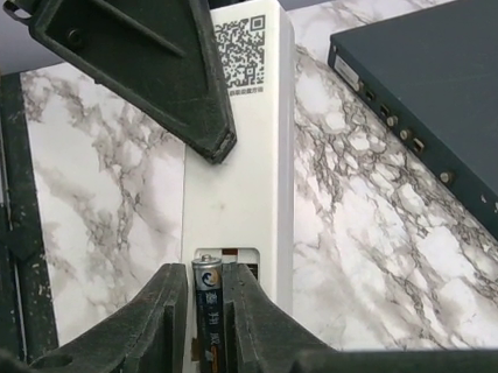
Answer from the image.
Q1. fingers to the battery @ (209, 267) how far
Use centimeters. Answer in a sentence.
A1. The straight-line distance between the gripper tips and the battery @ (209, 267) is 0.3 centimeters.

